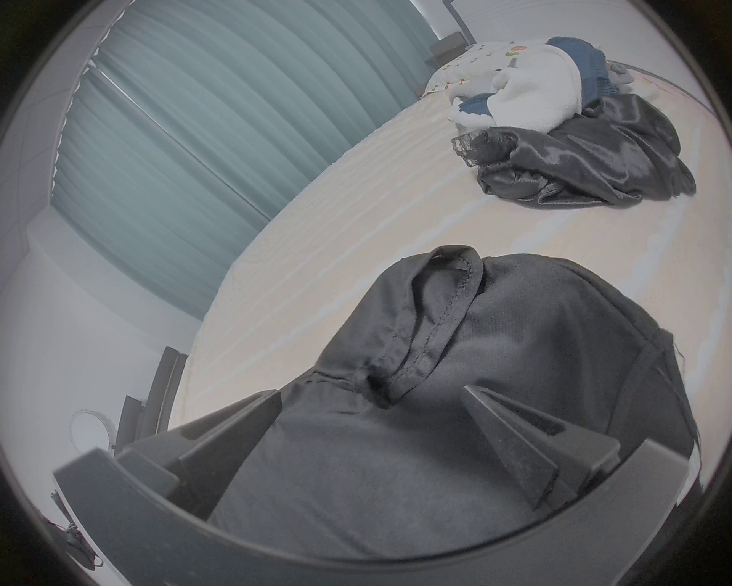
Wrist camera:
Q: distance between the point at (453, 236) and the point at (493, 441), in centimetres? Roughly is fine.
16
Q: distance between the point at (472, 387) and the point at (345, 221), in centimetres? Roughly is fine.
33
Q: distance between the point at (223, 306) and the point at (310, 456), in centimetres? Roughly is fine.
76
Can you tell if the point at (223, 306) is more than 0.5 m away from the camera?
yep
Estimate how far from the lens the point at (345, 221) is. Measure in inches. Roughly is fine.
14
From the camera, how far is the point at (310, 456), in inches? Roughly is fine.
5
